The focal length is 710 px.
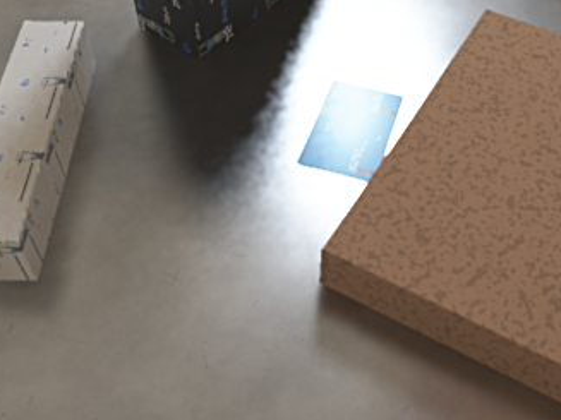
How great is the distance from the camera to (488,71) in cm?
46.9

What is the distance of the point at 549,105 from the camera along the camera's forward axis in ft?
1.473

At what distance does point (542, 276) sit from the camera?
371 millimetres

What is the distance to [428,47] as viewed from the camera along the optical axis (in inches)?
21.15

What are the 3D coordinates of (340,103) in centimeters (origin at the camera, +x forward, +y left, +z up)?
(50.0, -4.3, 7.5)

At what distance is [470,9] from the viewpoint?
56.5cm

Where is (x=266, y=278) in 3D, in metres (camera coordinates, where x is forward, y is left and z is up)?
(0.414, 0.008, -0.040)

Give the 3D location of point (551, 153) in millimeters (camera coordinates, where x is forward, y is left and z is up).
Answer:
(424, -165, 34)

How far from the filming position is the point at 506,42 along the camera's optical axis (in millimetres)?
487

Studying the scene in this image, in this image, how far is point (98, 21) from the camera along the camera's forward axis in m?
0.559

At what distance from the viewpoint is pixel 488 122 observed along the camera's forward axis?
17.34 inches

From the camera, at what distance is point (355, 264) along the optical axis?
378 mm
